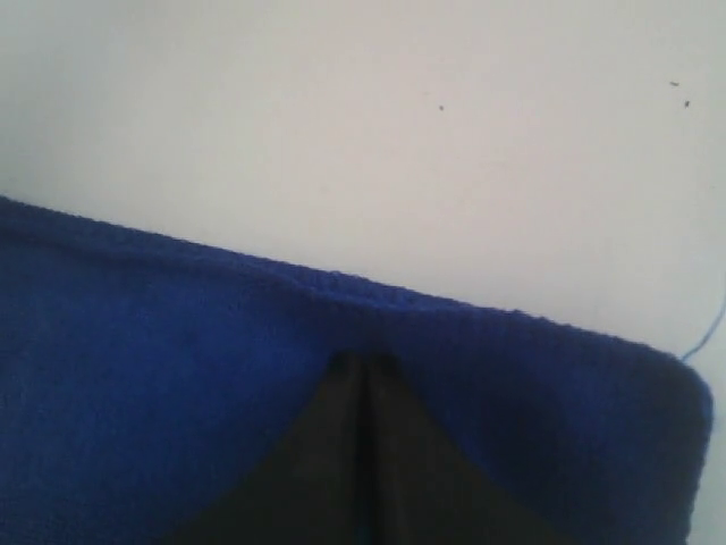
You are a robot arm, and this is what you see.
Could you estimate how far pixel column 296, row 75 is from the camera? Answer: 15.9 centimetres
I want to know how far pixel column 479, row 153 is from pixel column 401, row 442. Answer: 8.5 centimetres
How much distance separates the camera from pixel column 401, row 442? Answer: 8.2 centimetres
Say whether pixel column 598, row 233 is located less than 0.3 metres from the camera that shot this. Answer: Yes
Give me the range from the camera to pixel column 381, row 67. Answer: 15.7 centimetres
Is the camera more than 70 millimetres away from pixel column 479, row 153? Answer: Yes
